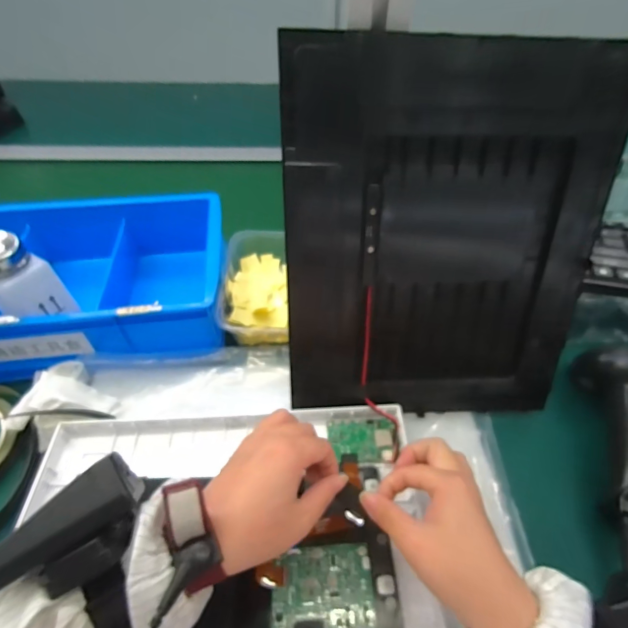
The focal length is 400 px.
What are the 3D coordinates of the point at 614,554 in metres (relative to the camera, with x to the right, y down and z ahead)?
(0.230, 0.184, 0.288)

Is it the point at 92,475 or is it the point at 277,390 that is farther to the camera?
the point at 277,390

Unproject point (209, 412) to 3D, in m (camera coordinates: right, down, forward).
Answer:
(-0.101, 0.096, 0.384)

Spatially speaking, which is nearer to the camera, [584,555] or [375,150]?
[375,150]

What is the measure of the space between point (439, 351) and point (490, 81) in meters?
0.203

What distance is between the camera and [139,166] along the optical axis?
3.127 feet

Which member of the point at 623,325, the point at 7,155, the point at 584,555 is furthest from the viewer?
the point at 7,155

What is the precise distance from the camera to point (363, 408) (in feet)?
1.175

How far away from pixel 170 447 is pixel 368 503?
184 mm

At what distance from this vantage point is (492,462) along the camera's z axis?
0.345m

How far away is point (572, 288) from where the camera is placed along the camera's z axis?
12.77 inches

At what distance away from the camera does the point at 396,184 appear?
0.283 metres

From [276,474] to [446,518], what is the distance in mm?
104

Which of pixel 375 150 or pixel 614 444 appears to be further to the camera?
pixel 614 444

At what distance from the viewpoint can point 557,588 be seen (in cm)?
21.0

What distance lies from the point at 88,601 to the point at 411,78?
1.122 ft

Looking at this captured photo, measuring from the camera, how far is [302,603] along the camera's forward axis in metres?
0.265

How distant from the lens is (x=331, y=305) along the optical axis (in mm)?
314

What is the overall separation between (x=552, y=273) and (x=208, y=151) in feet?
2.952

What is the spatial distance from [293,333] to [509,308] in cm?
18.3

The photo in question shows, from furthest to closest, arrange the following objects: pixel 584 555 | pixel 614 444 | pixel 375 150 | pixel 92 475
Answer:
pixel 614 444 → pixel 584 555 → pixel 375 150 → pixel 92 475

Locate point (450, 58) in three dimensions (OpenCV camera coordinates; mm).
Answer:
(85, -159, 251)

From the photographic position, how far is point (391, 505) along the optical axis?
0.836ft
